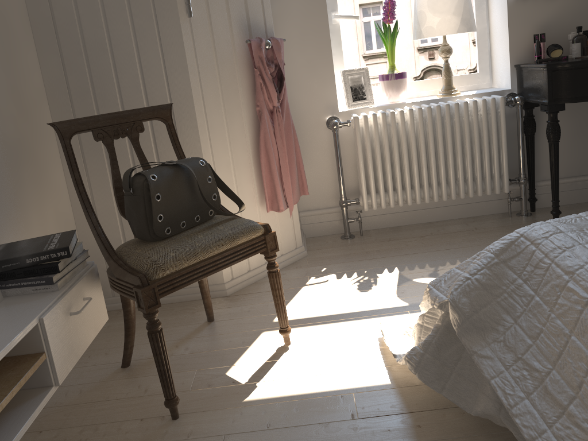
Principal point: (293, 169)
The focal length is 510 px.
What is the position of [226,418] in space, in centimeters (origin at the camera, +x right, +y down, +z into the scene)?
(-20, 72, 147)

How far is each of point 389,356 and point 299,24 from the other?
1.76 metres

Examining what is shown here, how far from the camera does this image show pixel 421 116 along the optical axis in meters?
2.63

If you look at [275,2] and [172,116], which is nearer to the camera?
[172,116]

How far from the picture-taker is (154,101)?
2.13 meters

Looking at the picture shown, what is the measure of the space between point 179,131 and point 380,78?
124 cm

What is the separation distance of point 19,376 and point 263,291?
1.22 m

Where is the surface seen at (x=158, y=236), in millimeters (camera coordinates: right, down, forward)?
(-424, 211, 1587)

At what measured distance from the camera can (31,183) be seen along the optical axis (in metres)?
1.92

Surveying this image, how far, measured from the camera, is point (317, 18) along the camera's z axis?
2693 mm

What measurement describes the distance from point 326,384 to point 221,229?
582mm

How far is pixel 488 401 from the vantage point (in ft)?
3.90

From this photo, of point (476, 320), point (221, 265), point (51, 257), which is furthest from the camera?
point (221, 265)

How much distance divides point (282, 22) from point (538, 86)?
4.41 feet

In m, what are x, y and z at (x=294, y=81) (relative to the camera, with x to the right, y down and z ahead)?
(0.00, -0.48, 2.76)

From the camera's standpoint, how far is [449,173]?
2707mm

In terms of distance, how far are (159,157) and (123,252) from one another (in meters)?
0.68

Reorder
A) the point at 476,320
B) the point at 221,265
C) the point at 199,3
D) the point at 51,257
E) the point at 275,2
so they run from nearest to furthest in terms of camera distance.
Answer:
the point at 476,320 → the point at 51,257 → the point at 221,265 → the point at 199,3 → the point at 275,2

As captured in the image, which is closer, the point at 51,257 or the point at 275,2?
the point at 51,257

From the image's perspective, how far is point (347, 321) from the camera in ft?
6.32

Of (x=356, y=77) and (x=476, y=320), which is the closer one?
(x=476, y=320)

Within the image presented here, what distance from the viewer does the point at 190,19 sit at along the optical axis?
2.10 m

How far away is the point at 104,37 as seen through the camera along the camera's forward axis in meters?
2.08
